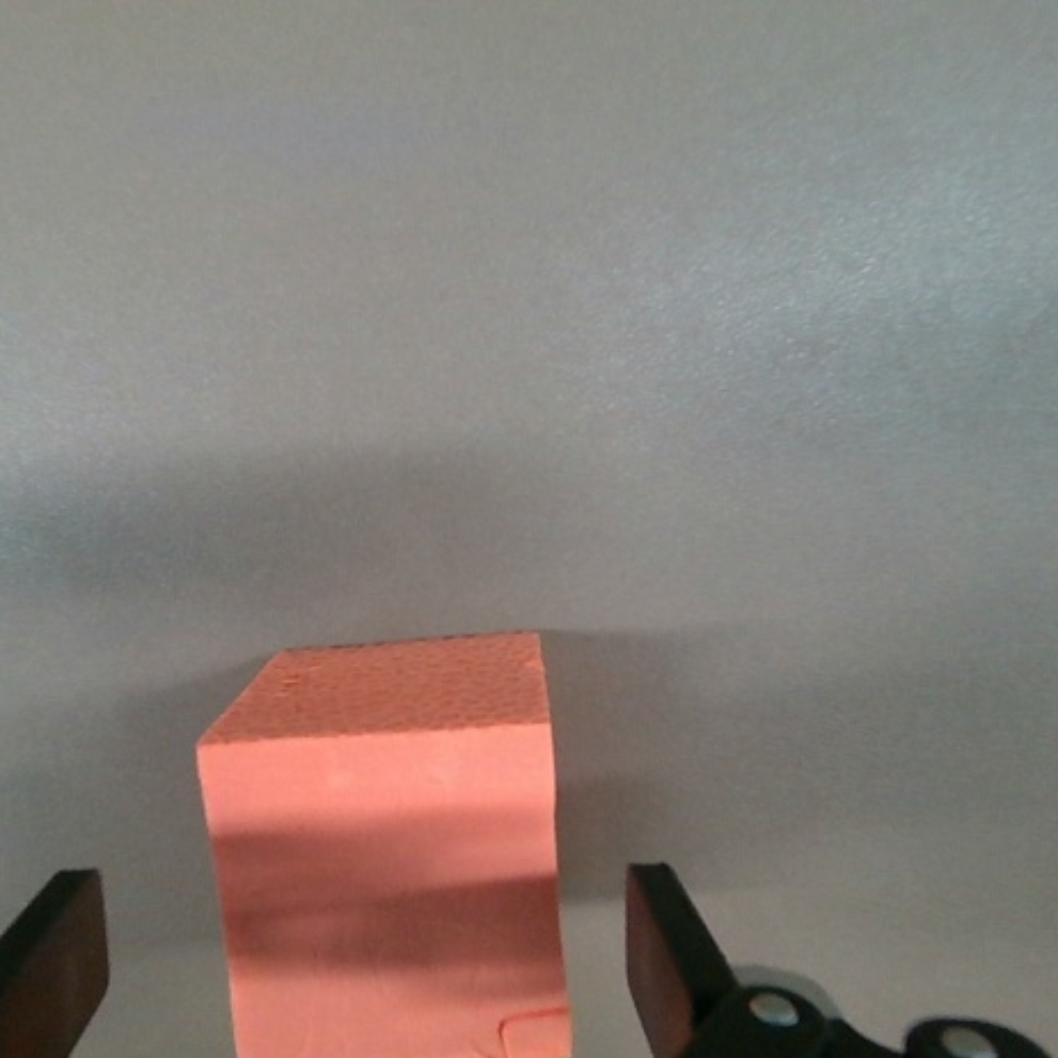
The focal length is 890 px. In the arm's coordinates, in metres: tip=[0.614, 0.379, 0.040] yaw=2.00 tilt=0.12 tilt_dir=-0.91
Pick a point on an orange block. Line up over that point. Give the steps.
Orange block: at (379, 777)
Spot straight below the gripper: (368, 875)
Offset right in the picture ≈ 0.006 m
Offset up in the picture ≈ 0.028 m
Picture right, in the arm's axes = (cos(yaw), sin(yaw)) = (cos(2.00), sin(2.00)) = (-0.416, 0.909)
Picture up, in the arm's axes = (-sin(yaw), cos(yaw)) = (-0.909, -0.416)
Move = offset right * picture right + offset up * picture up = 0.006 * (-0.416, 0.909) + 0.028 * (-0.909, -0.416) = (-0.028, -0.006) m
Goal = tip + move = (0.614, 0.379) + (-0.028, -0.006) = (0.586, 0.373) m
Length of the move = sqrt((-0.028)^2 + (-0.006)^2) = 0.029 m
Lined up before moving (within 0.02 m)? 0.029 >= 0.02, so no
